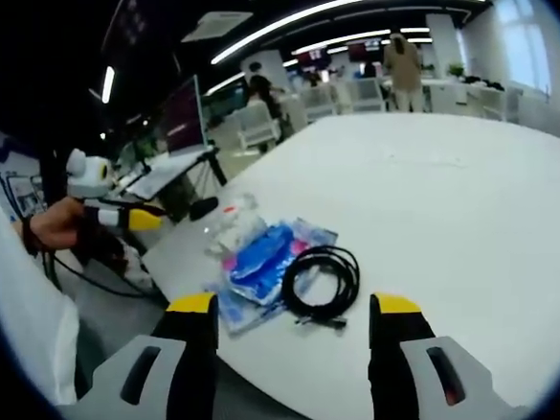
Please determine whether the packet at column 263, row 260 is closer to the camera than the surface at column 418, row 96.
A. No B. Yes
B
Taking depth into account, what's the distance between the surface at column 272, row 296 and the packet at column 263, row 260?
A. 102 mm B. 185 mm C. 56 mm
C
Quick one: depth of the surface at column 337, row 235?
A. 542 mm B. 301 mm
B
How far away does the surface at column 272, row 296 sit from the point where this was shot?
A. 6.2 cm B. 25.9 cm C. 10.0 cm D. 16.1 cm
B
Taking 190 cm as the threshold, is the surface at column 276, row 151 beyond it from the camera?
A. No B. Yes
A
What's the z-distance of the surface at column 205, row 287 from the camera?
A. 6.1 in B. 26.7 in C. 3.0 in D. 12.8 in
D
